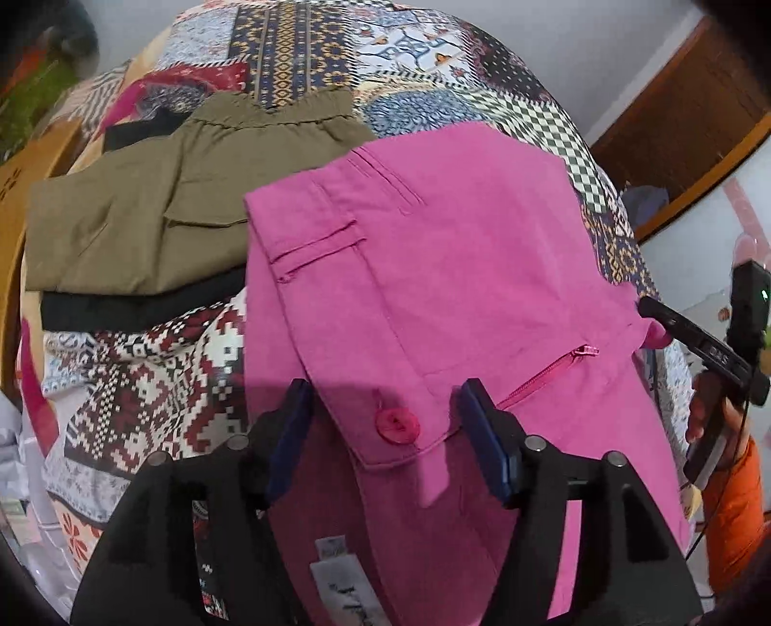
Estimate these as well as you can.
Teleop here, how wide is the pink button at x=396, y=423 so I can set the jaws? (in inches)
0.6 in
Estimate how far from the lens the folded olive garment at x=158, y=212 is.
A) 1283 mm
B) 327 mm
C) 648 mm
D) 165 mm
D
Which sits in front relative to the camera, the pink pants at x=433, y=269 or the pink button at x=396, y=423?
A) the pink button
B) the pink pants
A
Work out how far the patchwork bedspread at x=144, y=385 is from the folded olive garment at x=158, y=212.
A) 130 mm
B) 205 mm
A
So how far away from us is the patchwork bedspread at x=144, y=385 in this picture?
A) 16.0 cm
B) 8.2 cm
A
